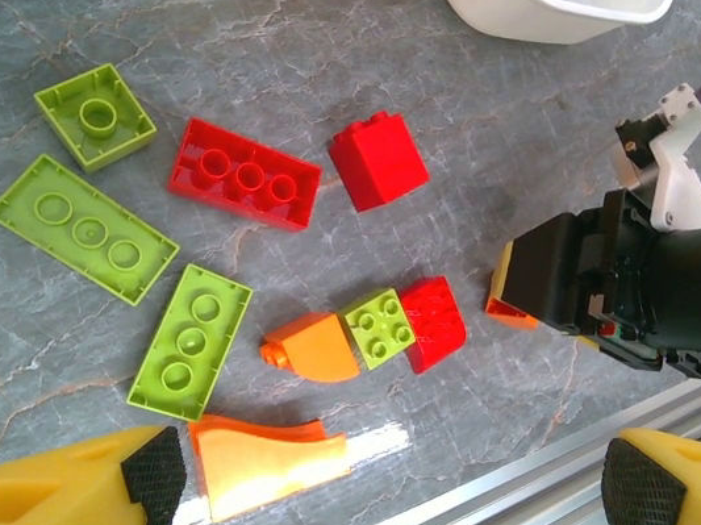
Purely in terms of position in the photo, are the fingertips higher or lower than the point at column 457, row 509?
The fingertips are higher in the photo.

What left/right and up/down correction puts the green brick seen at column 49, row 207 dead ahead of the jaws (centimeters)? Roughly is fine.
Shift 14 cm to the left and 0 cm up.

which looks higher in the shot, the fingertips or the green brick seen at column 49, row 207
In the shot, the green brick seen at column 49, row 207 appears higher than the fingertips.

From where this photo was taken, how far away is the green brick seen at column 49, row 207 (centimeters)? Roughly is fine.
21 cm or so.

